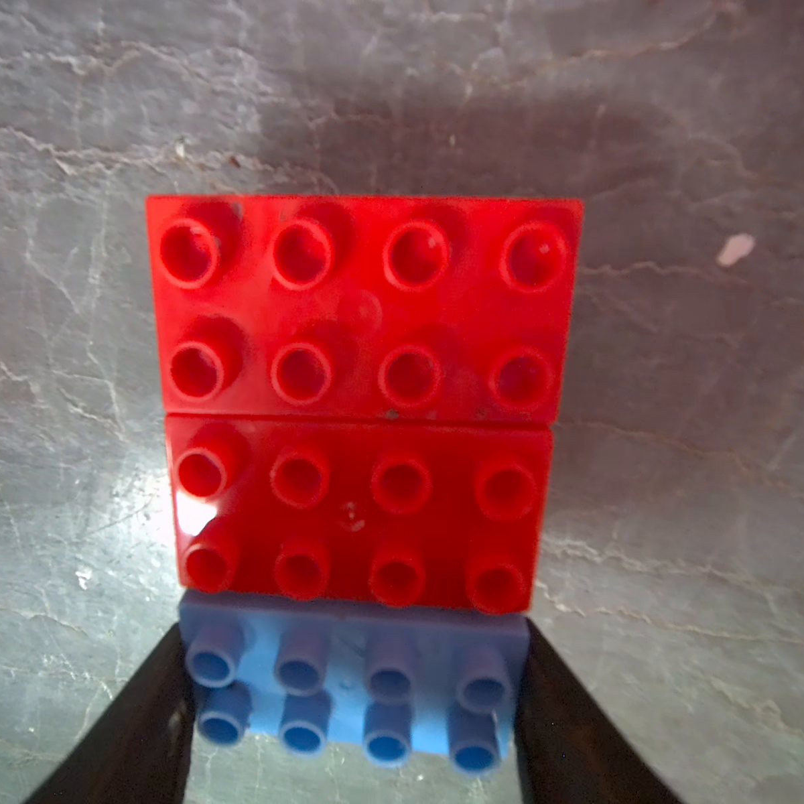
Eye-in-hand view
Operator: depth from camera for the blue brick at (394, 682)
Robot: about 8.4 cm
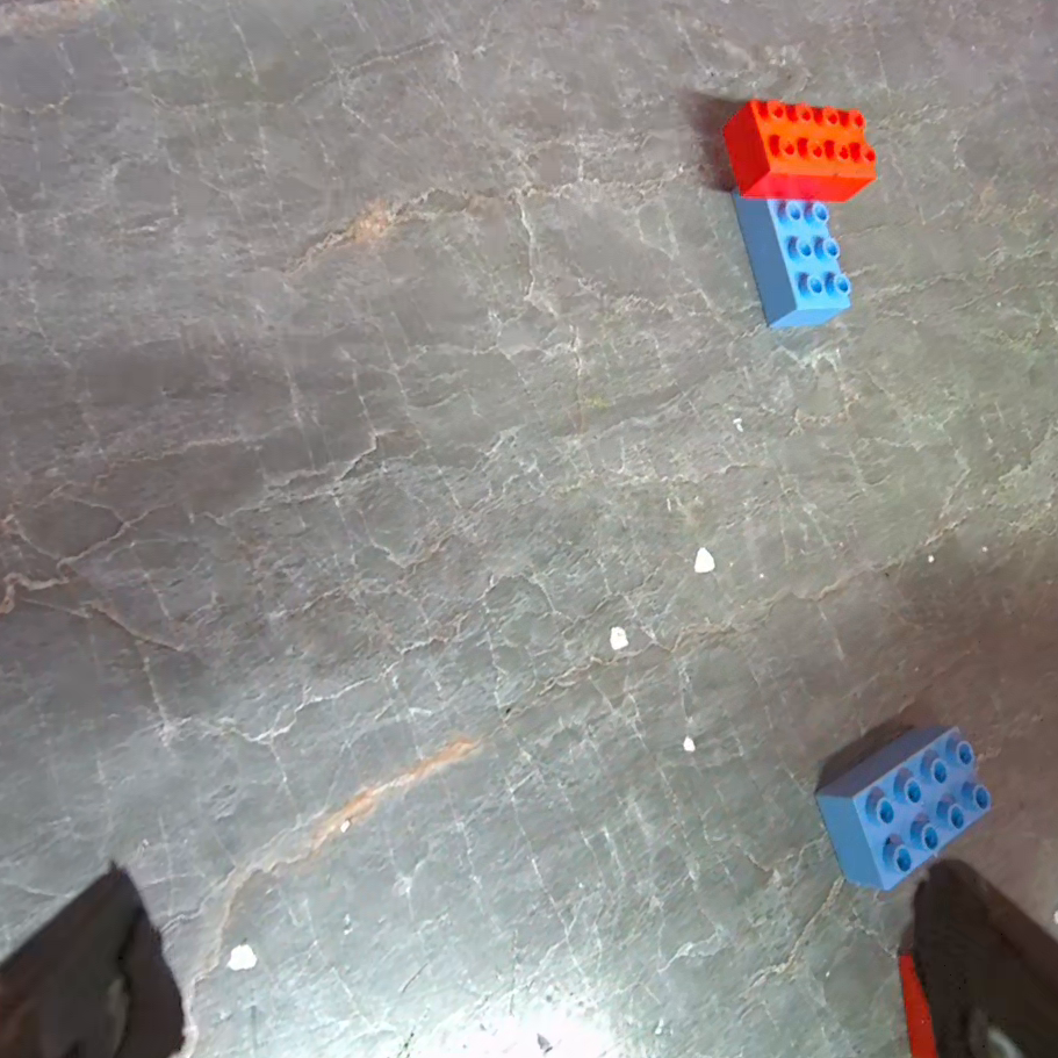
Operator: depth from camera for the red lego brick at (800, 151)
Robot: about 32.4 cm
